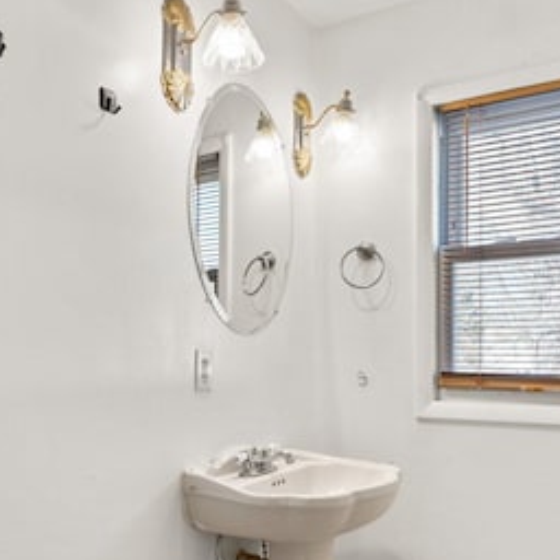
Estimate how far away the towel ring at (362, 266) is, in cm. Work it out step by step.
Edges: (362, 242), (362, 291)
Physical span ≈ 17.5 cm
Apparent span = 291 − 242 = 49 px
Focal length ≈ 630 px
Depth = focal length × physical span ÷ apparent span = 630 × 17.5 ÷ 49 = 225.0 cm
